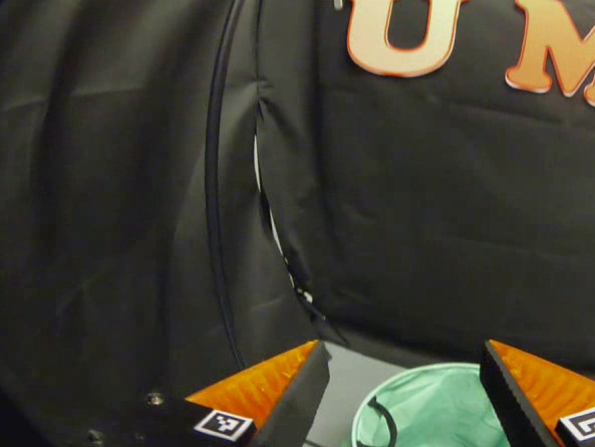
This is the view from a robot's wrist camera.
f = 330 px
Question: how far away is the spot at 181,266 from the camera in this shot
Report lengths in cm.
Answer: Depth: 78.7 cm.

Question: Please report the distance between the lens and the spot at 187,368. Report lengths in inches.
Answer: It's 31.6 in away.

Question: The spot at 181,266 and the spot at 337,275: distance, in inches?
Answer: Roughly 20.9 in.

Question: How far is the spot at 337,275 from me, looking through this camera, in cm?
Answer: It's roughly 107.8 cm from the lens.

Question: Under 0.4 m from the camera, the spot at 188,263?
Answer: nope

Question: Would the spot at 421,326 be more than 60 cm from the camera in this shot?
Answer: yep

